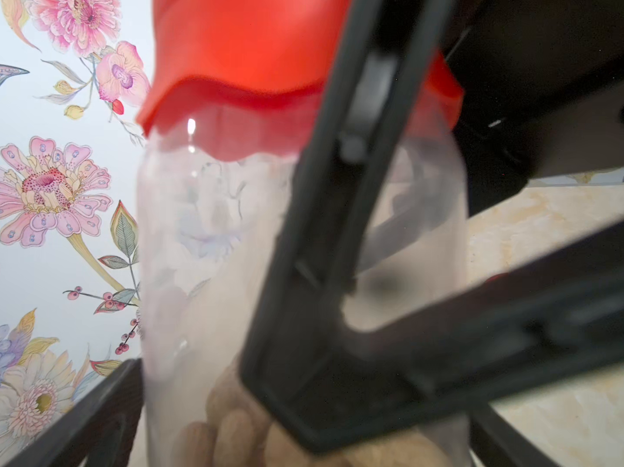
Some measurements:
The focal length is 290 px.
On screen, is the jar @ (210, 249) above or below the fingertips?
above
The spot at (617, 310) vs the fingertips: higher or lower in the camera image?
higher
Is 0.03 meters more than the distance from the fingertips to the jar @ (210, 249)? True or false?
false
